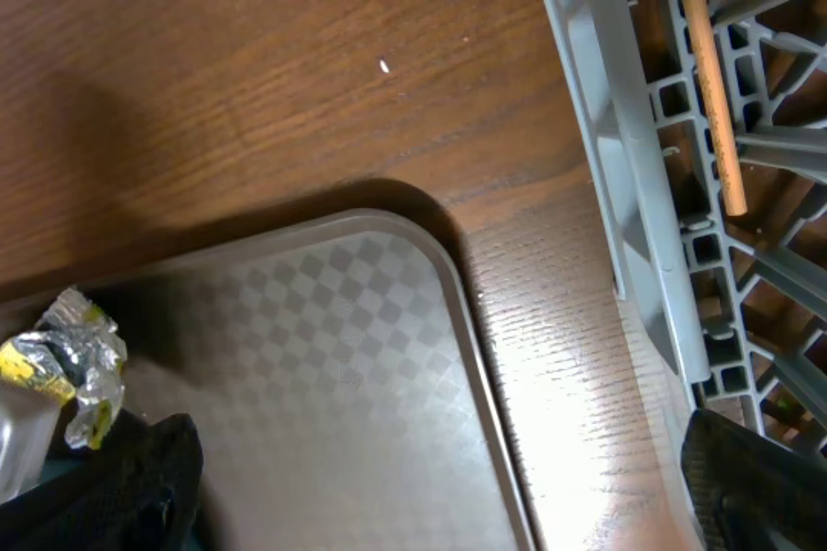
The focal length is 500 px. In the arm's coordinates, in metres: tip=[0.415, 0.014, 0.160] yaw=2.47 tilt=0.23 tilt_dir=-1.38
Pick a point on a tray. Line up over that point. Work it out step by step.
Tray: at (297, 328)
Where the gripper would land: (491, 251)
Offset right in the image ≈ -0.110 m
Offset up in the image ≈ -0.051 m
Image right, in the arm's axes = (cos(yaw), sin(yaw)) = (cos(2.47), sin(2.47)) = (-0.783, 0.622)
Image up, in the arm's axes = (-sin(yaw), cos(yaw)) = (-0.622, -0.783)
Move = offset right × image right + offset up × image up = -0.110 × (-0.783, 0.622) + (-0.051) × (-0.622, -0.783) = (0.118, -0.028) m
New position = tip + move = (0.415, 0.014) + (0.118, -0.028) = (0.533, -0.014) m
Distance to move = √(0.118² + (-0.028)²) = 0.121 m
Lined up before moving (within 0.02 m)? 0.121 ≥ 0.02, so no
